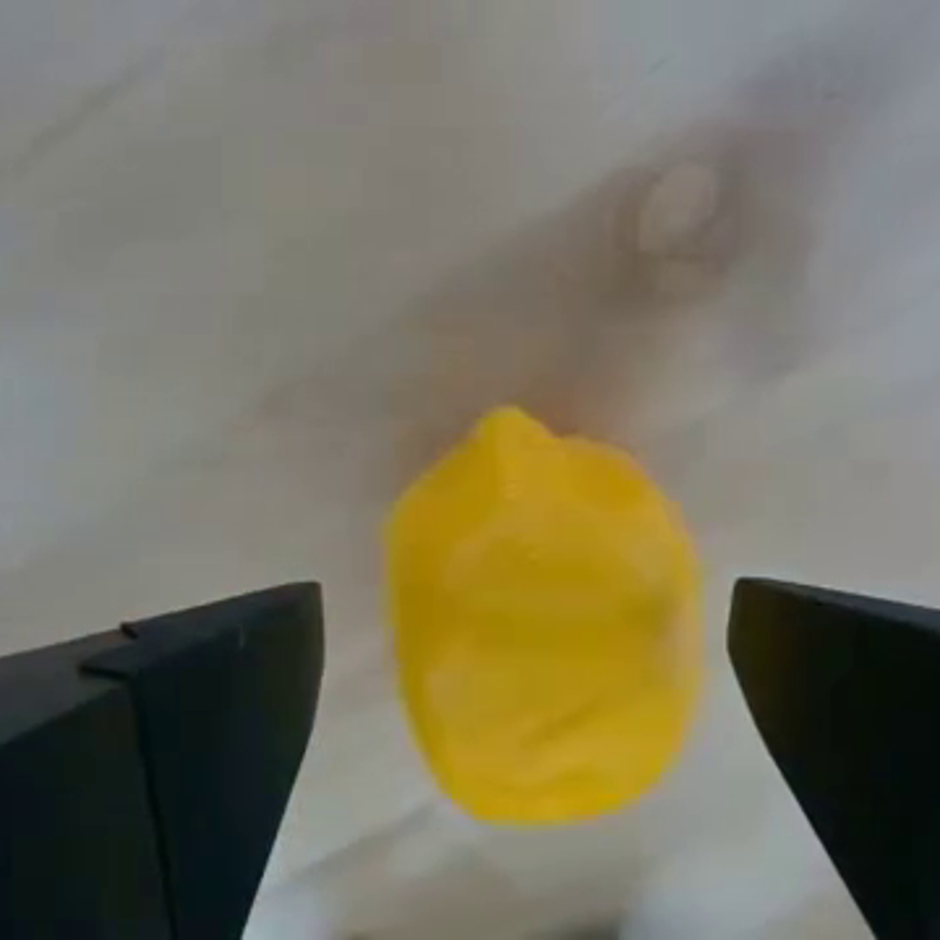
Do you know how wide the lemon is? -> 4.4 centimetres
How far does the lemon lie from the point of view of this shot? -> 11.1 centimetres
